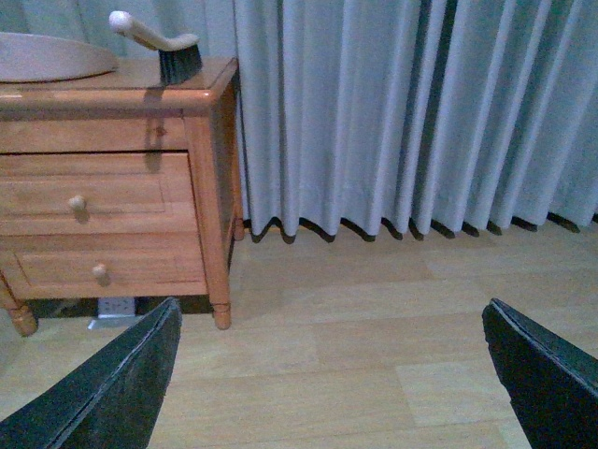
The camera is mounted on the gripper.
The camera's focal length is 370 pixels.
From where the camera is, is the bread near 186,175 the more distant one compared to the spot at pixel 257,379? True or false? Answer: can't see any bread
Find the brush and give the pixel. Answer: 161,45
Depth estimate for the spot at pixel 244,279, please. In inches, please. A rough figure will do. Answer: 39
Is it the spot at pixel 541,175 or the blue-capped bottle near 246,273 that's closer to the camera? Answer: not in view
